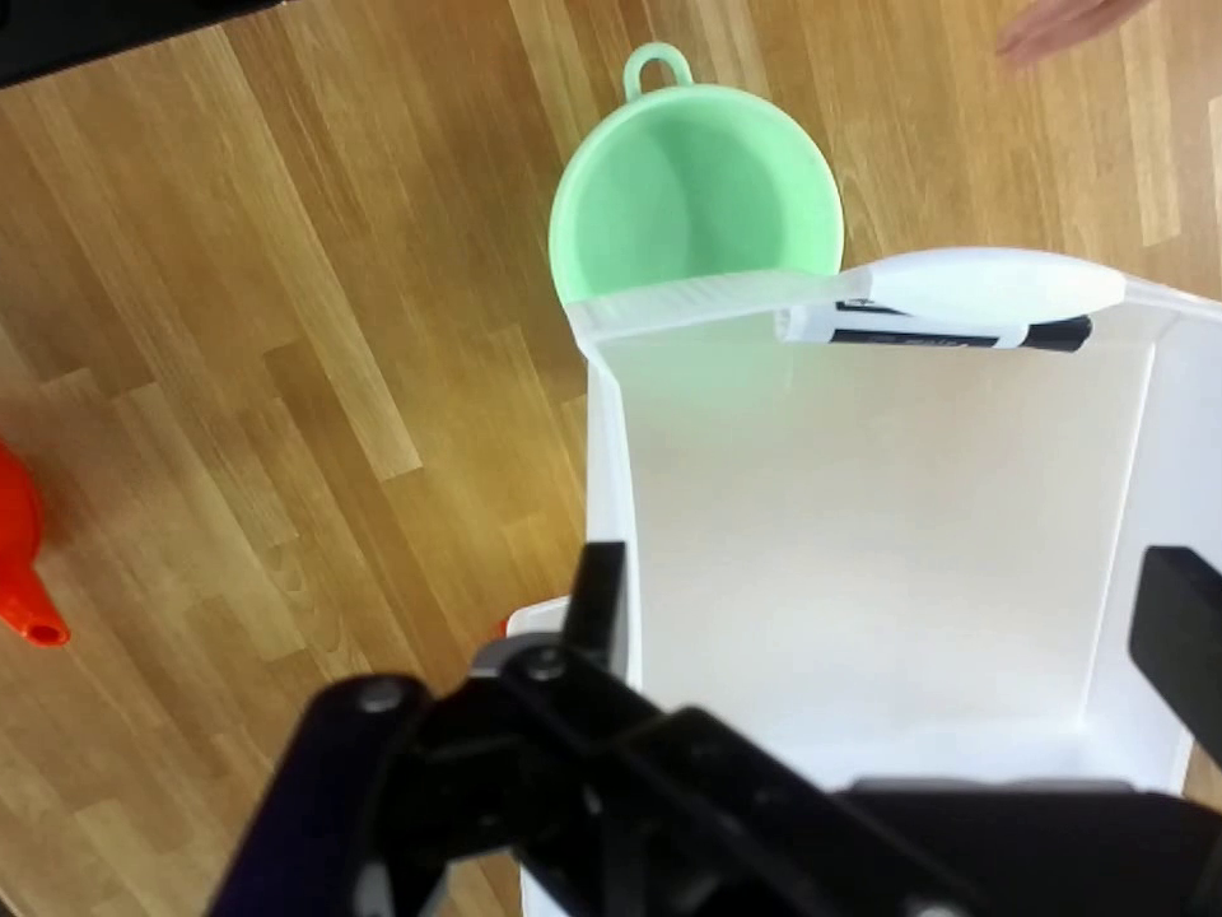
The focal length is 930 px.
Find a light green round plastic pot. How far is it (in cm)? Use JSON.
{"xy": [696, 195], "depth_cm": 52.6}
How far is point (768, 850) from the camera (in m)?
0.079
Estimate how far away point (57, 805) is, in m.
0.571
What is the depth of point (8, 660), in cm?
53.3
